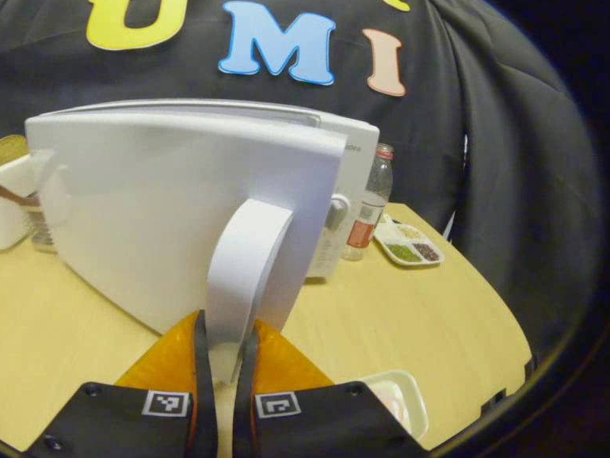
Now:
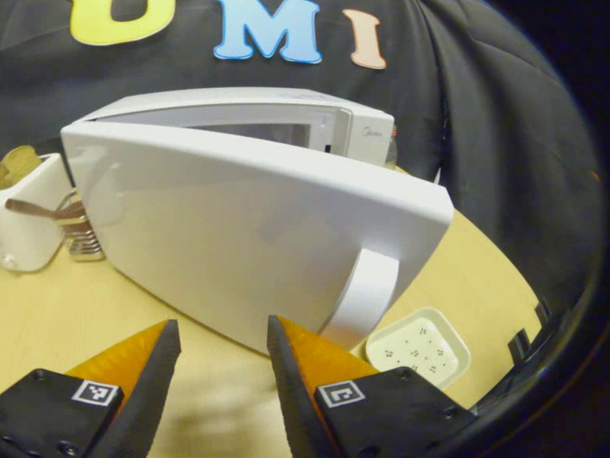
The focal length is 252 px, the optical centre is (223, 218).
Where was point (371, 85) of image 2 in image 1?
[387, 114]
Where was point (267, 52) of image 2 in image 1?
[274, 69]
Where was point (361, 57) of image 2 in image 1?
[378, 82]
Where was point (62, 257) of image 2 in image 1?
[26, 244]
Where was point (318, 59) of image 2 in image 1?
[329, 80]
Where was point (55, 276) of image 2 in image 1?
[14, 259]
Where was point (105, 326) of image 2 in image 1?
[31, 312]
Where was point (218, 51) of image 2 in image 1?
[223, 64]
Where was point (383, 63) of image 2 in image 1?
[401, 90]
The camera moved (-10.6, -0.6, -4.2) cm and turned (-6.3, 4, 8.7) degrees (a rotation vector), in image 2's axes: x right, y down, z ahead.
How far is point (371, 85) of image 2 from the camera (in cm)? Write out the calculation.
Match in image 1: (387, 114)
Lens distortion: too large to triangulate
Depth by eye ≈ 72.6 cm
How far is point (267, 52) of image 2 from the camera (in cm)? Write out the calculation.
Match in image 1: (274, 69)
Lens distortion: too large to triangulate
Depth by eye ≈ 63.4 cm
